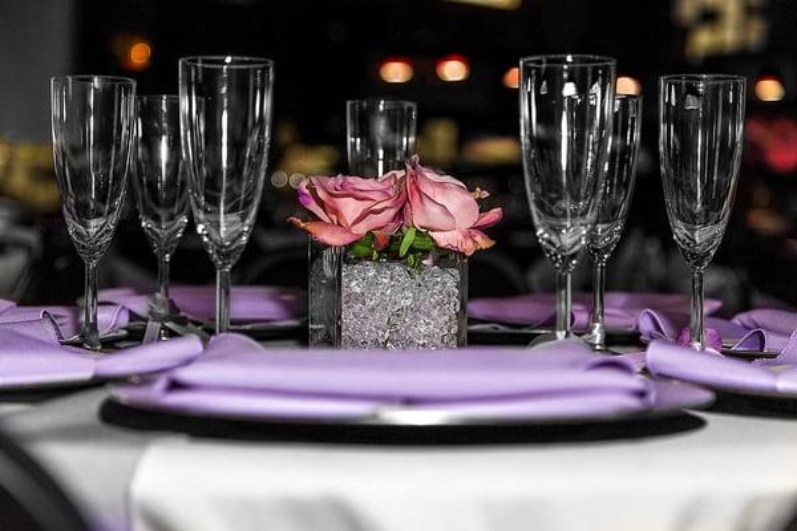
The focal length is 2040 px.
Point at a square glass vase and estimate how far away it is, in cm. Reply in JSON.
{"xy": [387, 302], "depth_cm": 155.2}
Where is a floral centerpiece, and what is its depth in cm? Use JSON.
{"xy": [392, 258], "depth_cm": 156.3}
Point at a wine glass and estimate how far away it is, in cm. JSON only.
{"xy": [565, 155], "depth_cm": 157.2}
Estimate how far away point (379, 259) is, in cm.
156.5
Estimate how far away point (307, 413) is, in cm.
126.8
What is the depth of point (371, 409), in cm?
126.9
